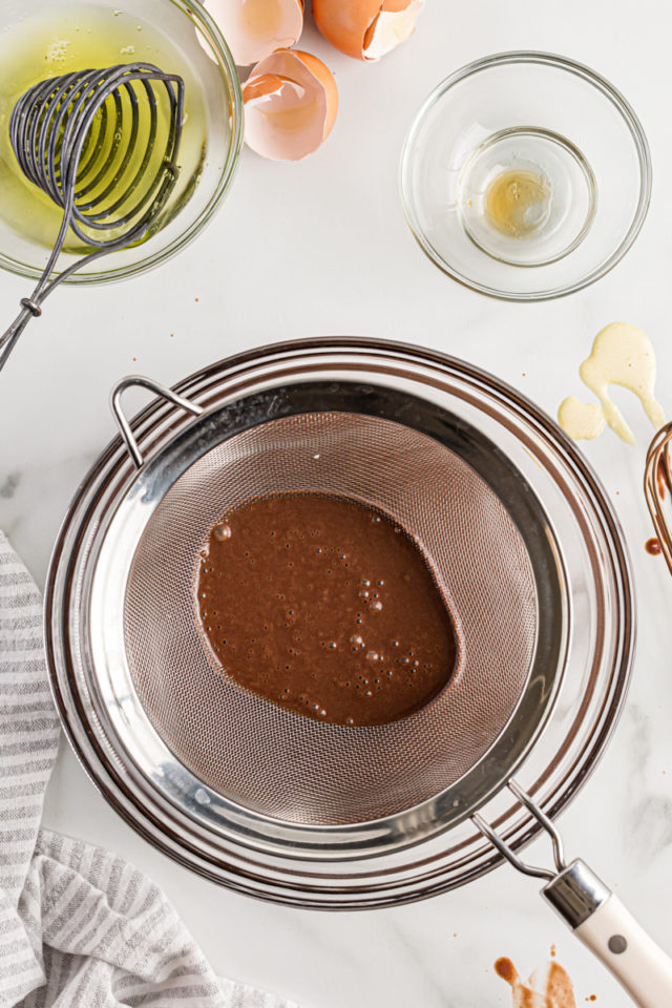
Question: I need the actual distance from the cracked eggshell half at (x=289, y=105) to the small glass bowl at (x=525, y=174), not the on-screen one.
Answer: Roughly 10.2 centimetres.

Question: I need the actual distance from the point at (x=662, y=95) to the point at (x=525, y=196), not the on-screen one.
Answer: Roughly 7.0 centimetres.

Question: I need the actual distance from the point at (x=18, y=790) to the point at (x=320, y=840), not the on-screen one.
Answer: Roughly 12.3 centimetres.

Question: Please tell me the depth of the small glass bowl at (x=525, y=174) as seen from the camera.
Answer: Close to 52.7 centimetres.

Question: The cracked eggshell half at (x=289, y=105) — depth?
Answer: I'd estimate 50.0 centimetres.

Question: does the camera sit more than 41 centimetres from the point at (x=525, y=196)
Yes or no?
Answer: yes

Question: Determine whether the point at (x=662, y=95) is positioned at a distance of less than 40 centimetres from the camera. Yes or no?
Answer: no

Question: how far away is the point at (x=18, y=790) from the camera in this shot
Answer: That's 50.9 centimetres.

